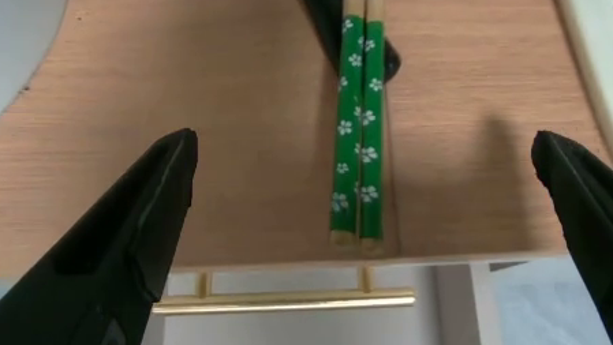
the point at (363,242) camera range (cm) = 15
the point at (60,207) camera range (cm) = 16
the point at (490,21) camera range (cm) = 18
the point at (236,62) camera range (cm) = 18
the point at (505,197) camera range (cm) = 16
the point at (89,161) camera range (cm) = 17
